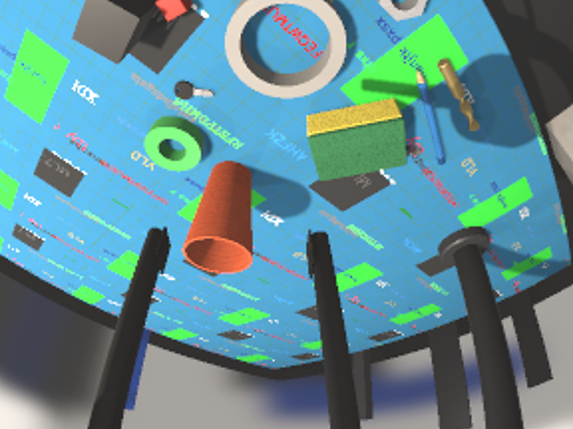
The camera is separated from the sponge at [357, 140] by 12 inches.
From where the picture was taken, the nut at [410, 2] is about 9 inches away.
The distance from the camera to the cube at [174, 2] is 9 inches.
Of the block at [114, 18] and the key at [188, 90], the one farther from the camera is the key.
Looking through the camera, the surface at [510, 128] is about 13 inches away.
